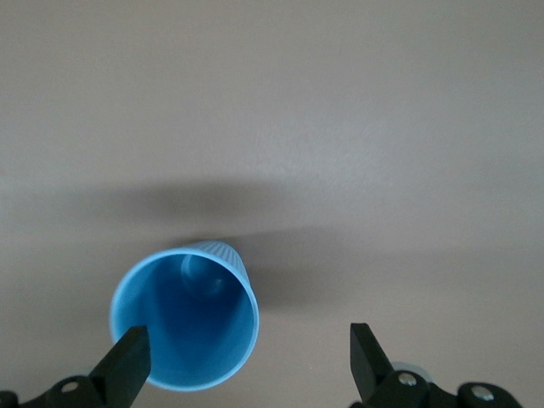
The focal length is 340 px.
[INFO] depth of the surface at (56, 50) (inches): 10.6
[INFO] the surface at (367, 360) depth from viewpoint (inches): 4.7
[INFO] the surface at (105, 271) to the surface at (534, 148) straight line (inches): 14.9
